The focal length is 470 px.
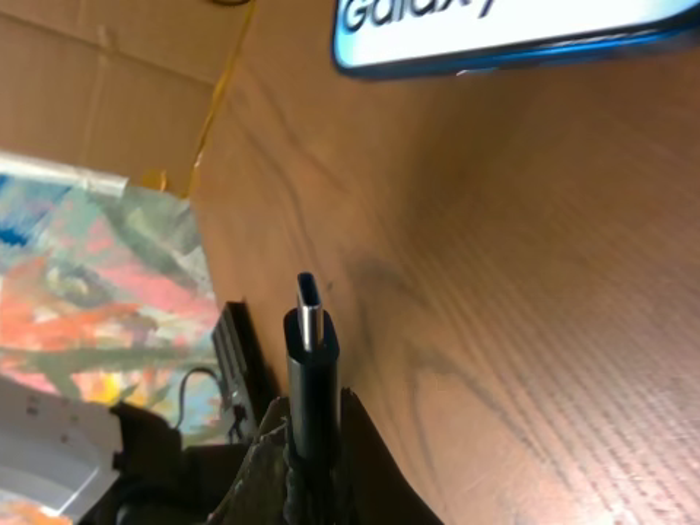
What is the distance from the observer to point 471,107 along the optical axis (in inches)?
12.11

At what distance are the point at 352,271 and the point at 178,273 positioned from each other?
26.58 inches

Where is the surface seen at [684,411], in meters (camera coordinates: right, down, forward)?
(0.129, 0.058, 0.197)

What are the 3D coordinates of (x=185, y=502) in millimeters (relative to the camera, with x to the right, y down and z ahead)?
(-128, 188, 358)

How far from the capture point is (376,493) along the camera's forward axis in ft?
0.20

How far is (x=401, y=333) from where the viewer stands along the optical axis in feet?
1.08

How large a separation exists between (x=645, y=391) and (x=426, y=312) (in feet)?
0.43

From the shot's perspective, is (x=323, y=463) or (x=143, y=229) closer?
(x=323, y=463)

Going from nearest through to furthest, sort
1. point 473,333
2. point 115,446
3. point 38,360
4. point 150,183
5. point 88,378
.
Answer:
point 473,333
point 115,446
point 150,183
point 38,360
point 88,378

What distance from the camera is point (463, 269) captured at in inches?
11.61

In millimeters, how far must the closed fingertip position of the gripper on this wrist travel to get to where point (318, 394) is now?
22

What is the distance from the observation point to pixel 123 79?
67.3 cm

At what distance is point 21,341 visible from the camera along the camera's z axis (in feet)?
2.98

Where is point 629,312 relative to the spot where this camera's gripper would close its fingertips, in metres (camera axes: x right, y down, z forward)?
(0.130, -0.013, 0.123)

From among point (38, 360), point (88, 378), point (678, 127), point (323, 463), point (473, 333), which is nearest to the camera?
point (323, 463)

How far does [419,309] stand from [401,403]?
6.3cm

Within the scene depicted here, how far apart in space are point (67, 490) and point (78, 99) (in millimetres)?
583

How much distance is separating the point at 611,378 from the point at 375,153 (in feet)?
0.77

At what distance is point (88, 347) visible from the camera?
3.244 feet

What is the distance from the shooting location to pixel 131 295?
94.6cm

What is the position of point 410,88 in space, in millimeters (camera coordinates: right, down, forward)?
(44, -130, 358)

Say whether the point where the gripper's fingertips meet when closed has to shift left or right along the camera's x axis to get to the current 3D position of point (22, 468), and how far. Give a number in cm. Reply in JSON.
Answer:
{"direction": "left", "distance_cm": 19.5}

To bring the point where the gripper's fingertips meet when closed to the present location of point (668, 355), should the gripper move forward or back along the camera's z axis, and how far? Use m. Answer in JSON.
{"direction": "forward", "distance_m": 0.109}

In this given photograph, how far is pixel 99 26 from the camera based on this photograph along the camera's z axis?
0.62m

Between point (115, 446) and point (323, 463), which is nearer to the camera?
point (323, 463)

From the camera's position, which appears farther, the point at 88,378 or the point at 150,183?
the point at 88,378

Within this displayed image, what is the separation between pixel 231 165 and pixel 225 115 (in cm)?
10.6
